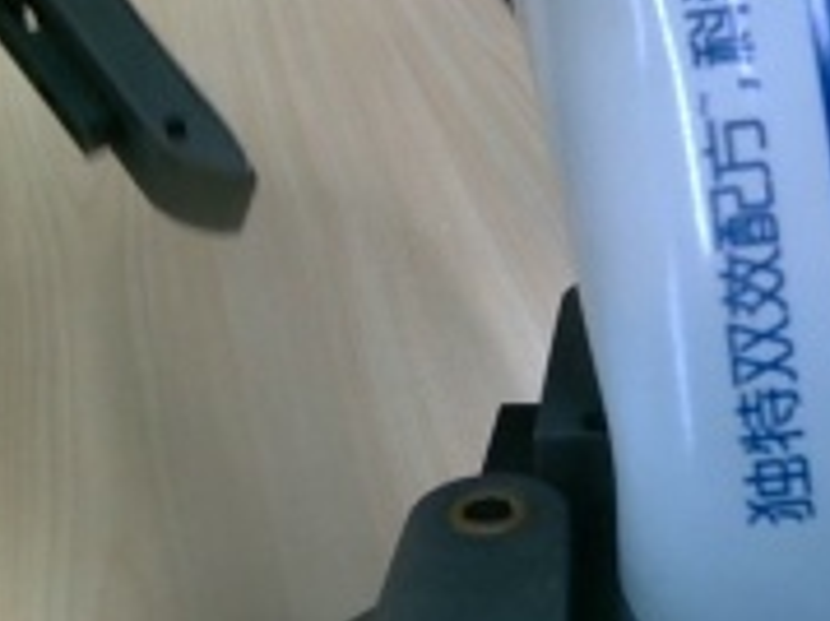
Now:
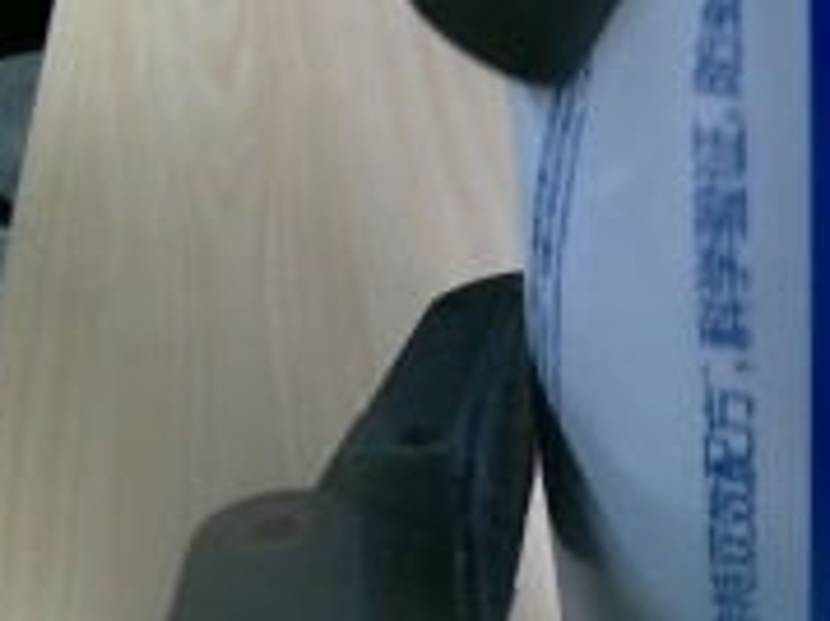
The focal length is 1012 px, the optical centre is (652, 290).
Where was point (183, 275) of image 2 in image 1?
[44, 280]
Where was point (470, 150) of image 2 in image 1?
[320, 142]
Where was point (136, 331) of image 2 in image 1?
[1, 334]
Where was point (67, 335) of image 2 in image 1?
out of view
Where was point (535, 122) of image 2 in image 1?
moved
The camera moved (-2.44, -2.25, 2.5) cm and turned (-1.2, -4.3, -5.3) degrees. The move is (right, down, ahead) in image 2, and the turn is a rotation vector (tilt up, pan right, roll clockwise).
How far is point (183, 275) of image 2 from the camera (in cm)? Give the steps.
In image 1: (44, 280)
Lens distortion: small
With the camera's turn undone = (44, 280) rotated by (1.2, 4.3, 5.3) degrees = (147, 209)
Disparity in y = 209 - 275 = -66 px
Pixels from centre = 209 - 290 = -81 px
Depth = (focal length · move down - pixels from centre · move ahead) / disparity = (1012 · (-2.25) - (-81) · 2.5) / (-66) = (-2277 - (-202.5)) / (-66) = -2074.5 / (-66) = 31.4 cm
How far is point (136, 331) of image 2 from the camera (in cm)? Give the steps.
In image 1: (1, 334)
Lens distortion: small
With the camera's turn undone = (1, 334) rotated by (1.2, 4.3, 5.3) degrees = (103, 257)
Disparity in y = 257 - 331 = -74 px
Pixels from centre = 257 - 290 = -33 px
Depth = (focal length · move down - pixels from centre · move ahead) / disparity = (1012 · (-2.25) - (-33) · 2.5) / (-74) = (-2277 - (-82.5)) / (-74) = -2194.5 / (-74) = 29.7 cm
